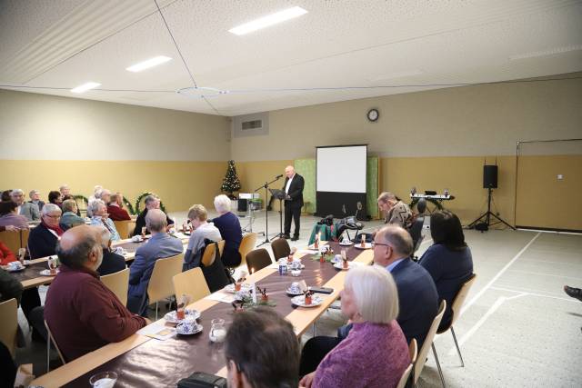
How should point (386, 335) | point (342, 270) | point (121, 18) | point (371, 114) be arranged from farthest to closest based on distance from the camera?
point (371, 114), point (121, 18), point (342, 270), point (386, 335)

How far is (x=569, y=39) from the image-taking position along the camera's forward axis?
6.16m

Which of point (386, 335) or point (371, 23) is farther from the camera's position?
point (371, 23)

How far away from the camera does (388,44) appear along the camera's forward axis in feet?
20.4

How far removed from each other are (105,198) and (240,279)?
461 cm

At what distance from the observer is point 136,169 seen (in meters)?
12.2

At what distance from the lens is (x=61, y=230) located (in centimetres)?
463

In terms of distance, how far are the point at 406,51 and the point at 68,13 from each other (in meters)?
5.32

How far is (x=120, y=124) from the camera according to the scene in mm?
11680

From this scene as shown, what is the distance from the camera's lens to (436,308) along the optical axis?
84.3 inches

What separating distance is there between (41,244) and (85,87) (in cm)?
659

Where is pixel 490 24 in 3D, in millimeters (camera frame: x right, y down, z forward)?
(2986, -2530, 5438)

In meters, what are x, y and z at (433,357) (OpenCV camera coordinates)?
(1.23, 1.42, 3.14)

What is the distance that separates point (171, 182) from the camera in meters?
13.1

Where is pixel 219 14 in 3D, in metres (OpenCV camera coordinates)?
(-0.96, -2.42, 4.91)

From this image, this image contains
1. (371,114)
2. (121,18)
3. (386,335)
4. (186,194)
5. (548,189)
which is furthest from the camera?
(186,194)

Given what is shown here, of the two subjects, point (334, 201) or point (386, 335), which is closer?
point (386, 335)

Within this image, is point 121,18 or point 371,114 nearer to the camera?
point 121,18

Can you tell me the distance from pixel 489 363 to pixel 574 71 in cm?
814

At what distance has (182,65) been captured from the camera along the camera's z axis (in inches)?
290

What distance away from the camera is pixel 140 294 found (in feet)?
11.3

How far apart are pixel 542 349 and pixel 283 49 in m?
5.58

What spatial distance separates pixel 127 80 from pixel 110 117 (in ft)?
11.4
